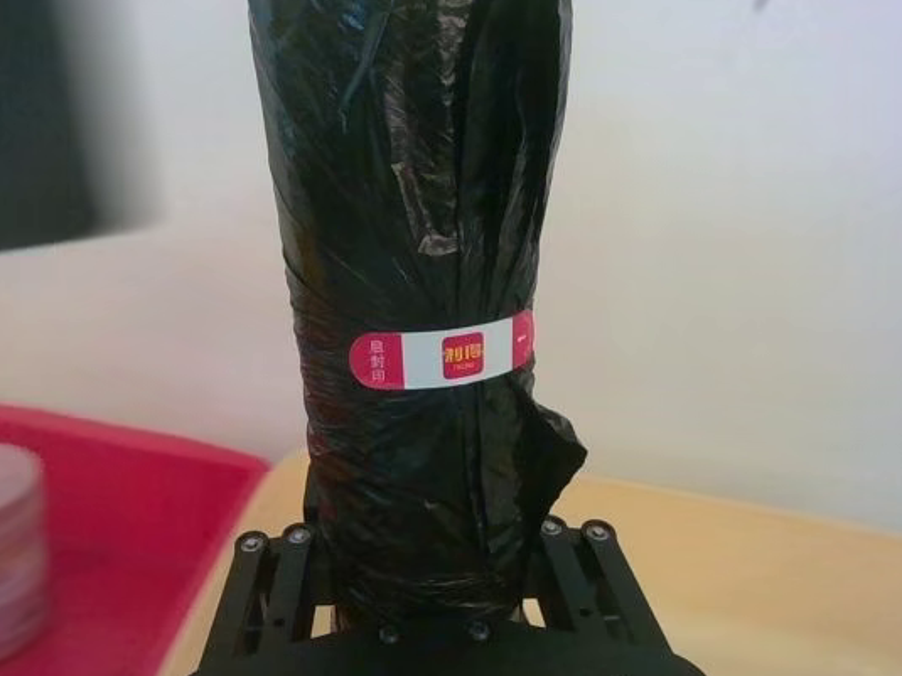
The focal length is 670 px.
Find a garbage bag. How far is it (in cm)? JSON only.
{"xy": [412, 51], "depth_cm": 9.1}
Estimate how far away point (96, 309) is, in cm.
41.3
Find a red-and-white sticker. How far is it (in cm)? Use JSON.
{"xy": [388, 361], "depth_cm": 11.0}
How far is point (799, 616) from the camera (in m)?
0.353
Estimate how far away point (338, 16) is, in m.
0.091
